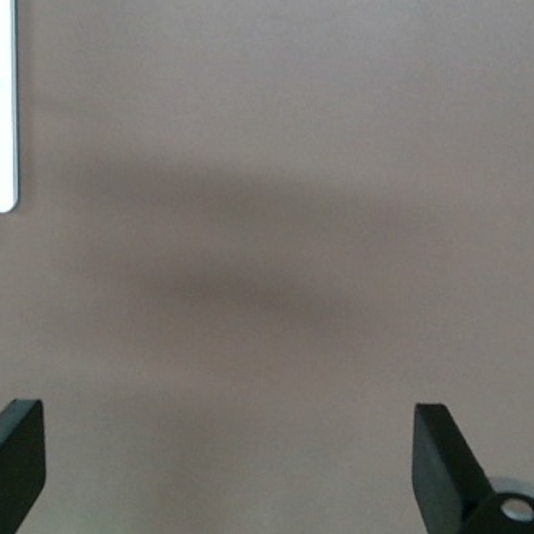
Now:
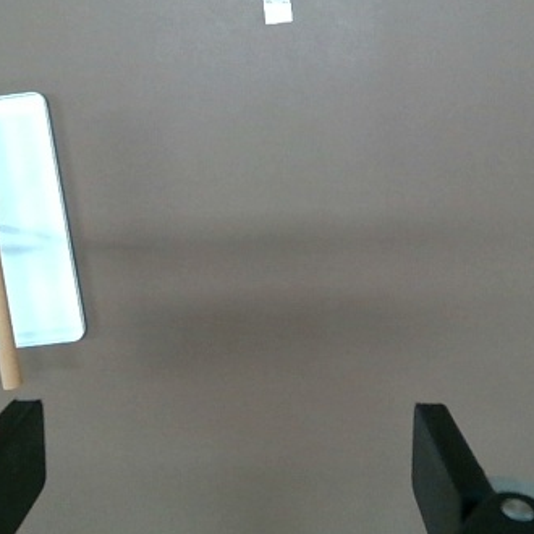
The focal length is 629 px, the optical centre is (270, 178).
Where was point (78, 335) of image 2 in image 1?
[6, 207]
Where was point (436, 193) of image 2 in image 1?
[467, 121]
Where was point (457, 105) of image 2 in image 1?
[518, 19]
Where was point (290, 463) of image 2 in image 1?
[228, 400]
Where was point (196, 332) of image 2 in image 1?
[148, 230]
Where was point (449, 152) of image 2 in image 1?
[494, 75]
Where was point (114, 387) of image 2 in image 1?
[39, 275]
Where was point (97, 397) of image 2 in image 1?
[18, 283]
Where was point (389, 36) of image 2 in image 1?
out of view
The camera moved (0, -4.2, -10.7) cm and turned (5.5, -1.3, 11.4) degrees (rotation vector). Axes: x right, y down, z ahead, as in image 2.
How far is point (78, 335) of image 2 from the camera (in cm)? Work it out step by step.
In image 1: (6, 207)
Lens distortion: small
With the camera's turn undone = (6, 207) rotated by (-5.5, 1.3, -11.4) degrees = (36, 318)
Parallax in x = 36 - 78 = -42 px
Pixels from centre = 36 - 270 = -234 px
Depth = (focal length * move right - pixels from centre * move ahead) / parallax = (629 * 0 - (-234) * (-10.7)) / (-42) = (0 - 2503.8) / (-42) = -2503.8 / (-42) = 59.6 cm
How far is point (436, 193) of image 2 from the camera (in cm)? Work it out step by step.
In image 1: (467, 121)
Lens distortion: small
With the camera's turn undone = (467, 121) rotated by (-5.5, 1.3, -11.4) degrees = (472, 142)
Parallax in y = 142 - 193 = -51 px
Pixels from centre = 142 - 178 = -36 px
Depth = (focal length * move down - pixels from centre * move ahead) / parallax = (629 * (-4.2) - (-36) * (-10.7)) / (-51) = (-2641.8 - 385.2) / (-51) = -3027 / (-51) = 59.4 cm
